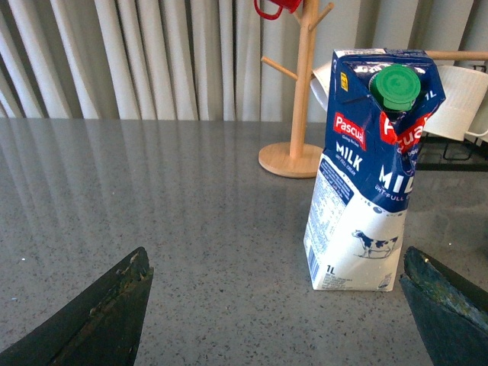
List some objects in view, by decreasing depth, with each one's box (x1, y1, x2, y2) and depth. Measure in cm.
1. white curtain: [0, 0, 488, 122]; 67.9 cm
2. wooden mug tree: [258, 0, 334, 178]; 51.8 cm
3. white mug: [424, 66, 488, 141]; 43.8 cm
4. blue milk carton: [303, 49, 445, 291]; 20.0 cm

